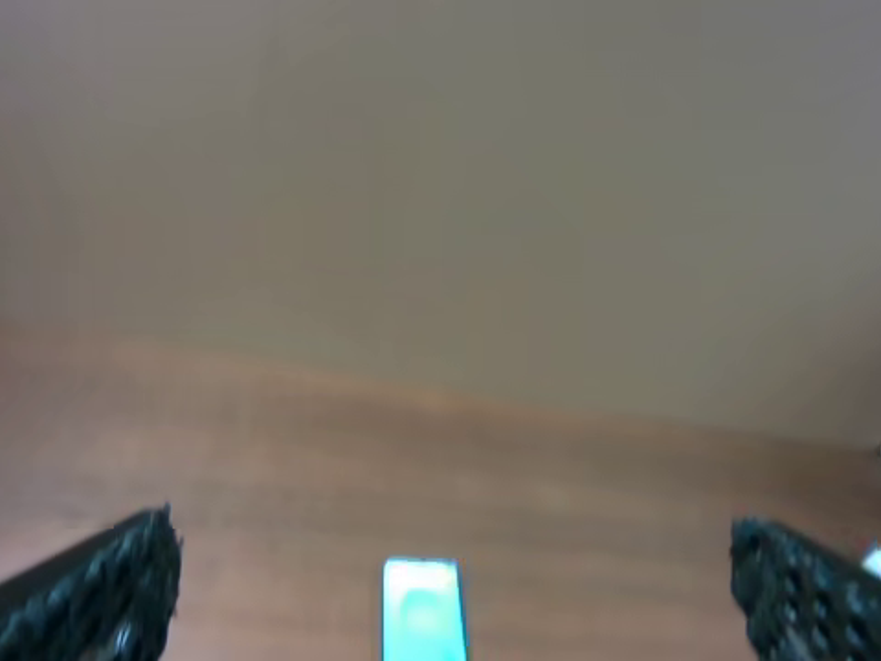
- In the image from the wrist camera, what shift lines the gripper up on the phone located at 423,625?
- 3.7 cm to the left and 36.1 cm down, roughly.
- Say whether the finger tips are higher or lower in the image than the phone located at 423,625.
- The finger tips are higher in the image.
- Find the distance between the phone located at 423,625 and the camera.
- It's 49.0 cm away.
